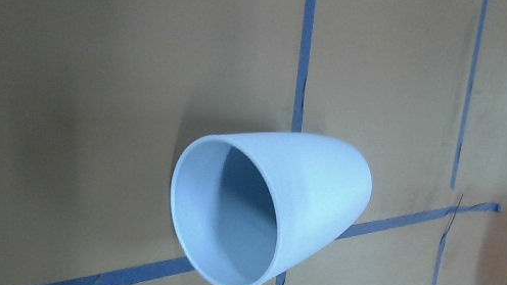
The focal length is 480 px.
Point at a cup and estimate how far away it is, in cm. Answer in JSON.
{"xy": [273, 180], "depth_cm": 21.5}
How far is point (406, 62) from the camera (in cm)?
38.6
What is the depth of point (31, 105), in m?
0.212
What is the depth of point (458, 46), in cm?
43.2
